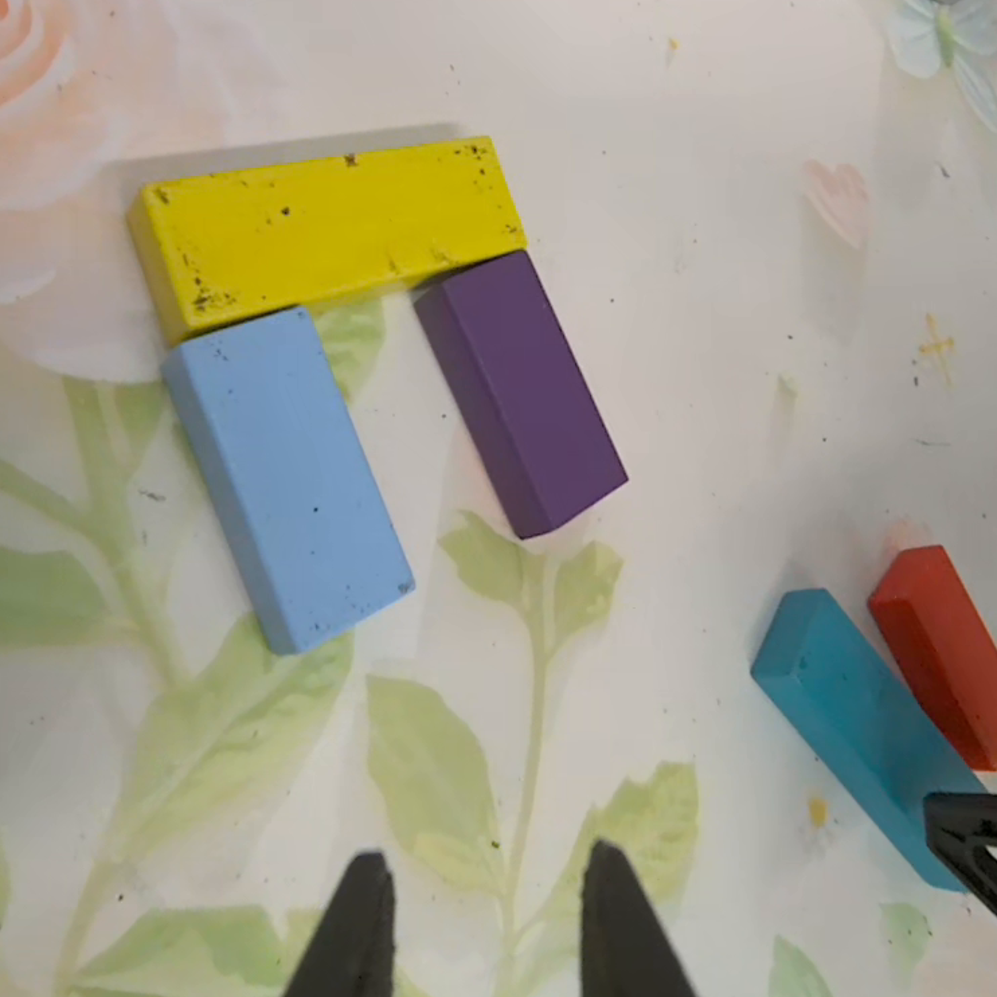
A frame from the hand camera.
Q: Could you tell me the width of the light blue block near (x=304, y=517) in cm?
A: 3.0 centimeters
Q: I need the width of the yellow block near (x=277, y=238). I need it in cm.
A: 3.0 centimeters
Q: how long the light blue block near (x=304, y=517) in real life
I need it in cm.
A: 6.1 centimeters
